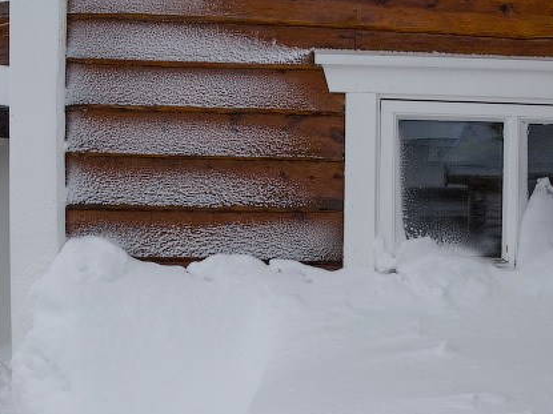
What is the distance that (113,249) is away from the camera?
283cm

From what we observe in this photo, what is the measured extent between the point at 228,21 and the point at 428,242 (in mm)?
1261

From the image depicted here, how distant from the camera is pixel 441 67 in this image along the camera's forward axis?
2897mm

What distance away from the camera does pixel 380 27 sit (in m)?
2.98

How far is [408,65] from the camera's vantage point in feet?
9.55

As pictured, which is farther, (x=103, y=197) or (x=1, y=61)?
(x=1, y=61)

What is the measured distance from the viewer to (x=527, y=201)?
2890 mm

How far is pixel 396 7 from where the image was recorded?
9.79ft

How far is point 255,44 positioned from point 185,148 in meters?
0.53

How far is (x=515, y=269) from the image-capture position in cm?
279

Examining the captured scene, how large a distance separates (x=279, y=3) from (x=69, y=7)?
86 cm

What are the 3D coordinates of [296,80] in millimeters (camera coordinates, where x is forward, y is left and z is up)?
(2991, -102, 530)

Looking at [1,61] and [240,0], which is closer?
[240,0]

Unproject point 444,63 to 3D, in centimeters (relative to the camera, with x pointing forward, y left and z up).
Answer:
(288, -72, 60)

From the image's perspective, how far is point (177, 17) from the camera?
10.1ft

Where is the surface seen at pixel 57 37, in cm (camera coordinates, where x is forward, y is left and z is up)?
(303, 86, 67)

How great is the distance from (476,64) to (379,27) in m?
0.45

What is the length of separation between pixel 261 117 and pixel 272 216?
42 cm

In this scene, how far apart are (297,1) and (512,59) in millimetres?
941

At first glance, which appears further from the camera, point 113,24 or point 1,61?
point 1,61

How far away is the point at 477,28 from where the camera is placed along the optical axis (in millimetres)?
2951
